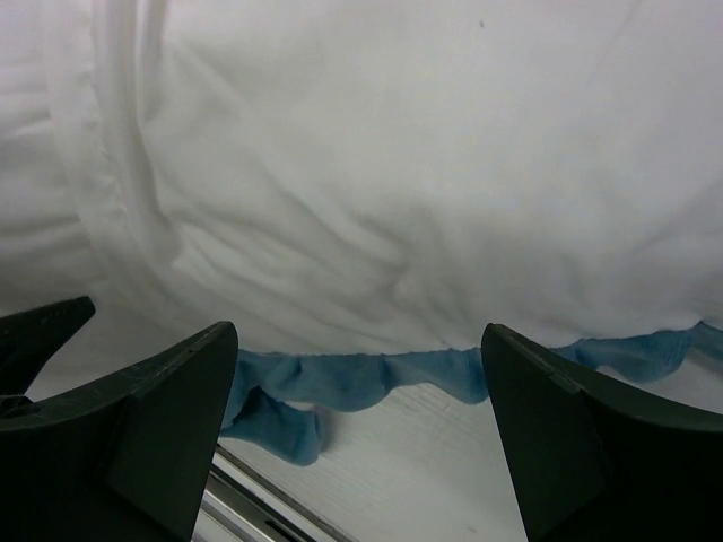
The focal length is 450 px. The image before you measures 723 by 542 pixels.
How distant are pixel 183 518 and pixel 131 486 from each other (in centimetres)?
3.0

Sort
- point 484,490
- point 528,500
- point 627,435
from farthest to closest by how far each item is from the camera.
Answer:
1. point 484,490
2. point 528,500
3. point 627,435

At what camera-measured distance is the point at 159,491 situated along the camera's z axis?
9.5 centimetres

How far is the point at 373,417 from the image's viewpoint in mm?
319

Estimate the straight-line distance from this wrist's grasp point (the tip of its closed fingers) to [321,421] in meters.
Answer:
0.20

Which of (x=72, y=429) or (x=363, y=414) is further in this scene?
(x=363, y=414)

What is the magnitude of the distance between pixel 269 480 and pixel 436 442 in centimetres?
13.9

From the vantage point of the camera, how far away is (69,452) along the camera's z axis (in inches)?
2.61

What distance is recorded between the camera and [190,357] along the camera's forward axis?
0.11 meters

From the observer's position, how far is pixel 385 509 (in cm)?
31.6

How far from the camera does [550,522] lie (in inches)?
3.68

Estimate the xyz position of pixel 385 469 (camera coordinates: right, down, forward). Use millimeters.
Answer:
(19, 143, 316)

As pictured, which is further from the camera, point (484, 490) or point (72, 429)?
point (484, 490)

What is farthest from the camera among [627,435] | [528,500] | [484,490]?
[484,490]

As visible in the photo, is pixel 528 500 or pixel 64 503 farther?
pixel 528 500

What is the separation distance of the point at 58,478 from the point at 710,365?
31.0 cm

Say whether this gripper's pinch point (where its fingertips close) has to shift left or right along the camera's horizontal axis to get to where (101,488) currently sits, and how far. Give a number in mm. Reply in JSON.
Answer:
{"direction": "left", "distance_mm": 41}

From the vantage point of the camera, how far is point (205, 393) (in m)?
0.12

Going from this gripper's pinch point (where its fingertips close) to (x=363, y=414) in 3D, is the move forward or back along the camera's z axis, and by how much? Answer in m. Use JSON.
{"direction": "forward", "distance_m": 0.172}

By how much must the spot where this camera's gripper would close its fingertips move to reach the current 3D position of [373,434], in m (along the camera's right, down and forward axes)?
(0.013, 0.100, 0.170)

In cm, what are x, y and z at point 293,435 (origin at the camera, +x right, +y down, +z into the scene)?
(-4.4, 11.1, 29.7)

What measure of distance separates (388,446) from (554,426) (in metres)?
0.24

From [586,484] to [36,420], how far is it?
92 millimetres

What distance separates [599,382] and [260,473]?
0.32 meters

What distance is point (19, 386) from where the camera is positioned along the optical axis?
0.19 metres

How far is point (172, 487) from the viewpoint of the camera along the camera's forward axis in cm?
10.1

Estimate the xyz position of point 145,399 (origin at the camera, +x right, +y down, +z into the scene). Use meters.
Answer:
(-0.043, 0.026, 0.088)
